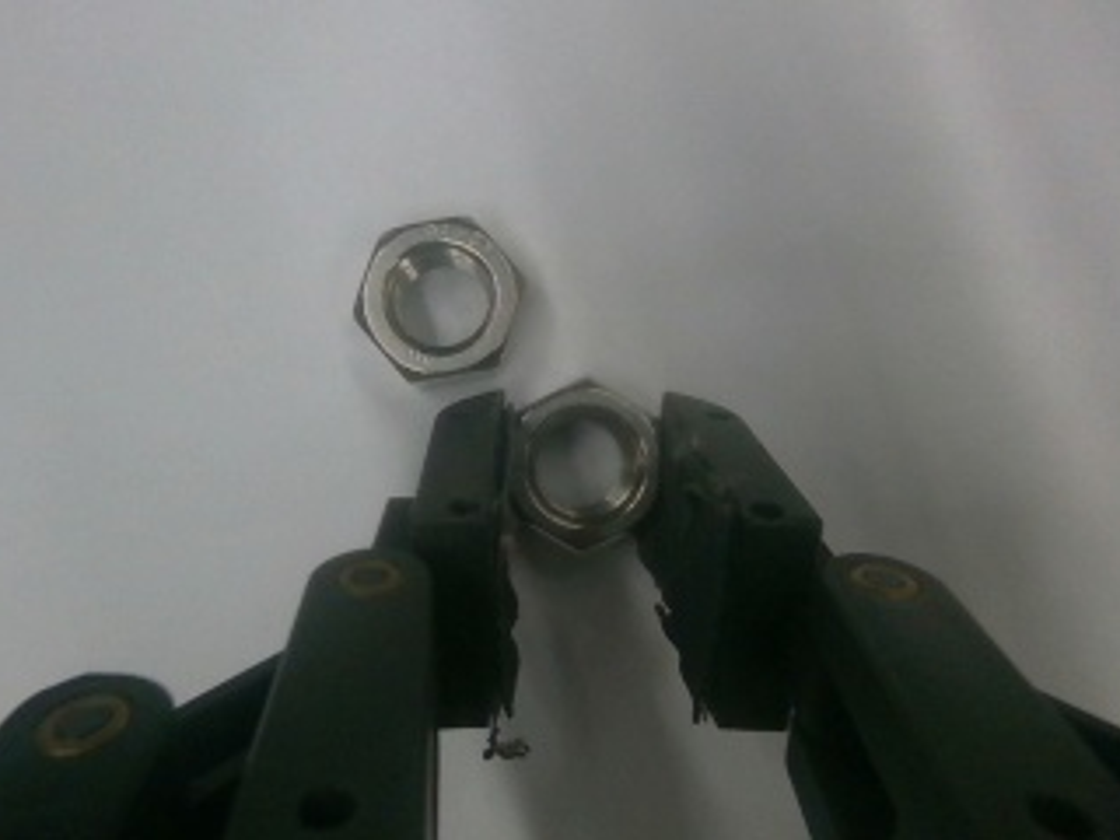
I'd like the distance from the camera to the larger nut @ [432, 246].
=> About 10.6 cm.
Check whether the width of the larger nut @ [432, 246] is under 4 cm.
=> Yes.
